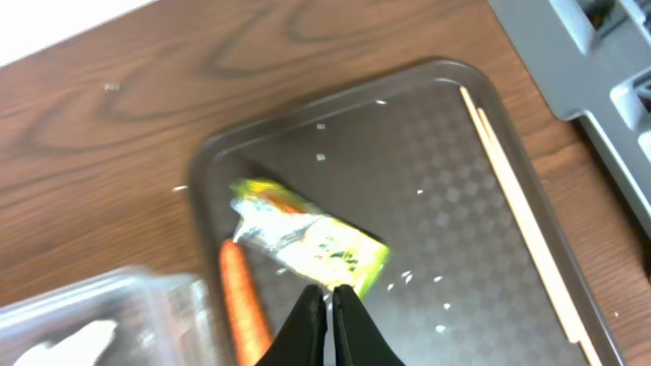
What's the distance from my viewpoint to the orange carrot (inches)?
10.7
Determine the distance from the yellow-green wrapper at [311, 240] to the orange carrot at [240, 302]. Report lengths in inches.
3.1
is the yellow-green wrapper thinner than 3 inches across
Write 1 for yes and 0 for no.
1
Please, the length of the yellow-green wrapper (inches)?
5.8
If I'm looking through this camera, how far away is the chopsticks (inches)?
11.5
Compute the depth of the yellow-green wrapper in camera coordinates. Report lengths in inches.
11.4
